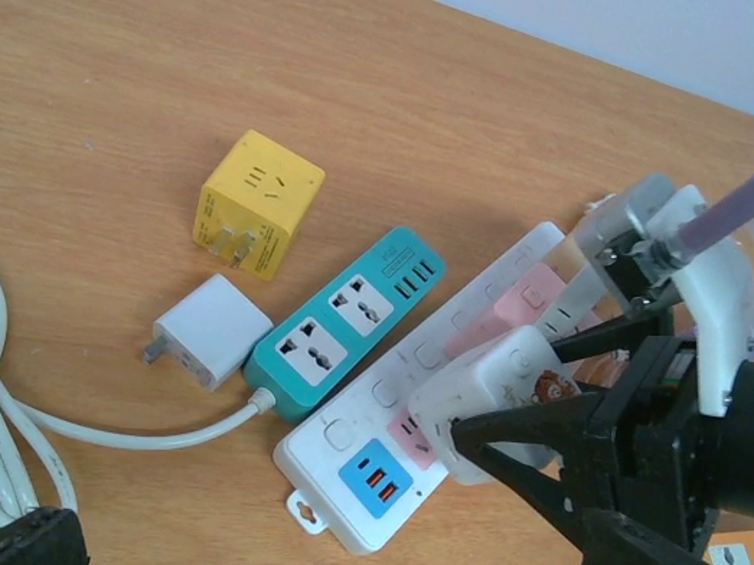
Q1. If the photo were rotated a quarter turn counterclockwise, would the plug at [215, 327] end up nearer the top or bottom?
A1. bottom

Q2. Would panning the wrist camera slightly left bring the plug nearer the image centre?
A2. yes

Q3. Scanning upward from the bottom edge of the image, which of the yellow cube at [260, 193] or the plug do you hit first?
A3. the plug

